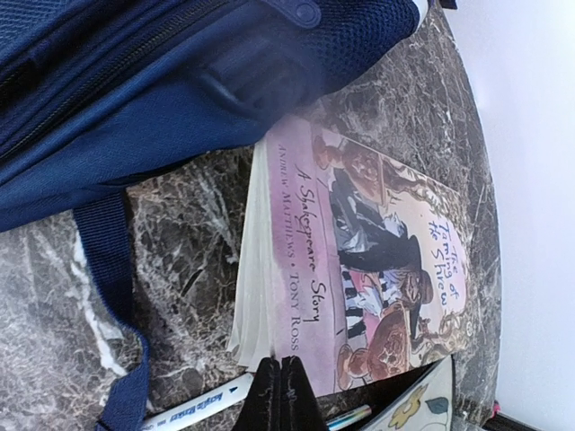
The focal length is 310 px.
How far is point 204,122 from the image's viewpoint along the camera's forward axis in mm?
109

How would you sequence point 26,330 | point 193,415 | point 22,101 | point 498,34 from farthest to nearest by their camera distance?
point 498,34, point 193,415, point 26,330, point 22,101

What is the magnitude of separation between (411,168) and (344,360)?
157 millimetres

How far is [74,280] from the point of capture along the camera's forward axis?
120mm

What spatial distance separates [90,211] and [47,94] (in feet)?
0.17

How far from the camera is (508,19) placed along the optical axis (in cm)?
20.8

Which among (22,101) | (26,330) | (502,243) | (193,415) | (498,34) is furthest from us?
(502,243)

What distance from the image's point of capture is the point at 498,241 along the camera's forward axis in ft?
0.97

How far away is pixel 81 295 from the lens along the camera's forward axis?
0.12m

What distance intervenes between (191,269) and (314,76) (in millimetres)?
106

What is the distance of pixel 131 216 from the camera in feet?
0.43

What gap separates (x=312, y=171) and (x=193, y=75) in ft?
0.22

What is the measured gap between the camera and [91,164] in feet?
0.31

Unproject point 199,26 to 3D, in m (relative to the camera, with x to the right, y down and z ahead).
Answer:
(-0.030, -0.071, 0.098)

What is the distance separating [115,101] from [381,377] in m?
0.16

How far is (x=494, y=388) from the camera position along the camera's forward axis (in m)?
0.35

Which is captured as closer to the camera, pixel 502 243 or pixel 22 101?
pixel 22 101

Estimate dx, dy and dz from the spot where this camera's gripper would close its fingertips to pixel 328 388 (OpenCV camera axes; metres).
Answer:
(0.018, 0.014, 0.011)

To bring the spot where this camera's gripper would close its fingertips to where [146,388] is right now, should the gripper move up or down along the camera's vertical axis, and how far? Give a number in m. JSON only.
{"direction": "down", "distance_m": 0.031}

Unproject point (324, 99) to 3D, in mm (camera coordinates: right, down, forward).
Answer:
(28, -71, 178)

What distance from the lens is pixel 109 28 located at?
8.4cm

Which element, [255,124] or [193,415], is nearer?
[255,124]

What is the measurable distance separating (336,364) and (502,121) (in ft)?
1.05

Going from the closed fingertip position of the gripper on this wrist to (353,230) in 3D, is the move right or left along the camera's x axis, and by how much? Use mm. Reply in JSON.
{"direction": "right", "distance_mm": 35}

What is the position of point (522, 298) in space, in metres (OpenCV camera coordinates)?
(0.326, 0.111, 0.313)

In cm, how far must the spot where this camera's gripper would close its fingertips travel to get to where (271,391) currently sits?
2.2

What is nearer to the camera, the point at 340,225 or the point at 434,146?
the point at 340,225
